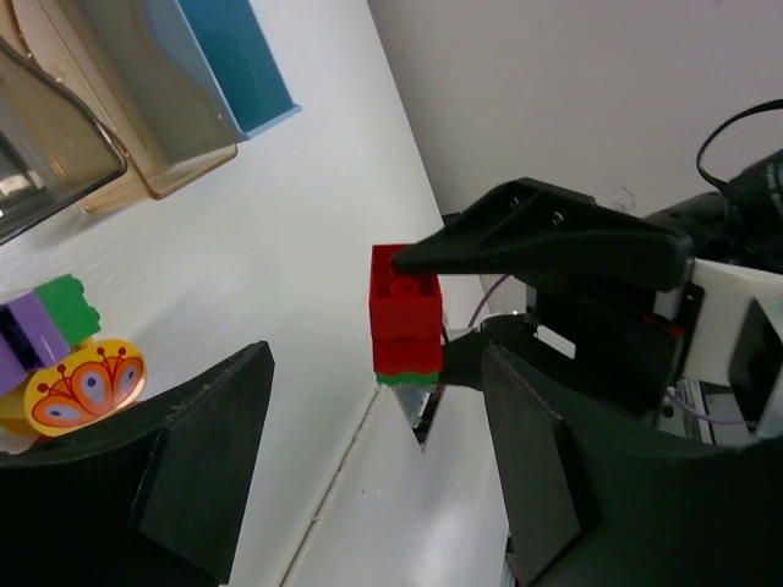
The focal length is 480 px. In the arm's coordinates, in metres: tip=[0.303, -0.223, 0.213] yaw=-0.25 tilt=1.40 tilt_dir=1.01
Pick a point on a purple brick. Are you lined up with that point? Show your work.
Purple brick: at (28, 312)
Going straight down, the gripper lands at: (67, 397)
Offset right in the picture ≈ -0.037 m
Offset up in the picture ≈ 0.029 m
Picture right, in the arm's axes = (cos(yaw), sin(yaw)) = (cos(-0.25), sin(-0.25)) = (0.969, -0.247)
Picture up, in the arm's axes = (-sin(yaw), cos(yaw)) = (0.247, 0.969)
Move = offset right × picture right + offset up × picture up = -0.037 × (0.969, -0.247) + 0.029 × (0.247, 0.969) = (-0.029, 0.037) m
New position = tip + move = (0.303, -0.223) + (-0.029, 0.037) = (0.274, -0.186) m
Length of the move = √((-0.029)² + 0.037²) = 0.047 m
Lined up (within 0.02 m)? 0.047 ≥ 0.02, so no
